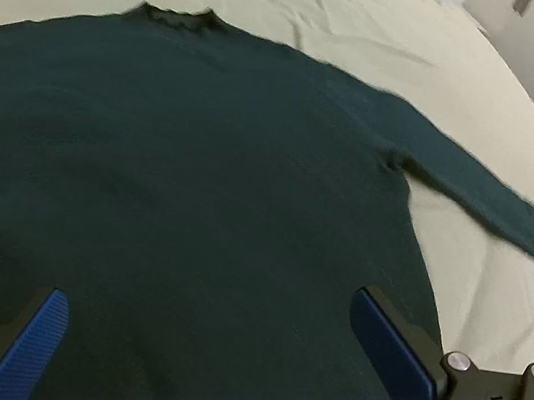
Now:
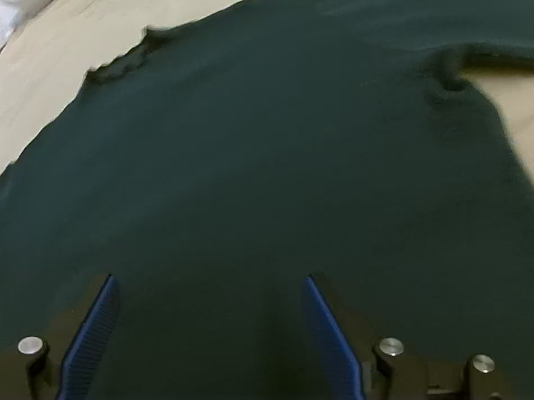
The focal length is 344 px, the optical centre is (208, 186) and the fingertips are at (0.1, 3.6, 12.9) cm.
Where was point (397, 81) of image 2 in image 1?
[360, 149]
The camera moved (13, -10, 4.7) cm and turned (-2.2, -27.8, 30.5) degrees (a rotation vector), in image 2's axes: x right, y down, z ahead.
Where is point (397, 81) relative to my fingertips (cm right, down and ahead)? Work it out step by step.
Match in image 1: (360, 149)
Lens distortion: significant, but it mostly cancels in the depth
Corrected for the turn = (360, 149) rotated by (2.2, 27.8, -30.5) degrees = (561, -43)
Disparity in x = 561 − 397 = 164 px
Pixels from centre = 561 − 208 = 353 px
Depth = (focal length × move right − pixels from centre × move ahead) / disparity = (344 × 13 − 353 × 4.7) / 164 = (4472 − 1659.1) / 164 = 2812.9 / 164 = 17.2 cm
Right of the camera ≈ 11.0 cm
Down from the camera ≈ -6.1 cm
From the fingertips = (right, down, depth) − fingertips = (11.0, -6.1, 17.2) − (0.1, 3.6, 12.9) = (10.9, -9.7, 4.3) cm
Between the fingers? no
